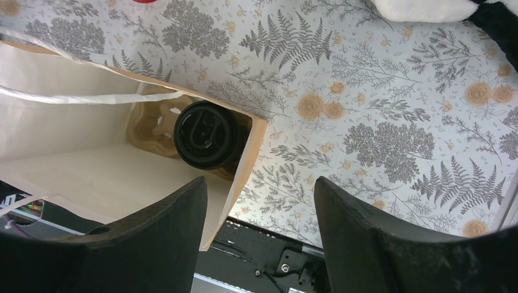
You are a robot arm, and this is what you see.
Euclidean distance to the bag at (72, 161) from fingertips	25.9 cm.
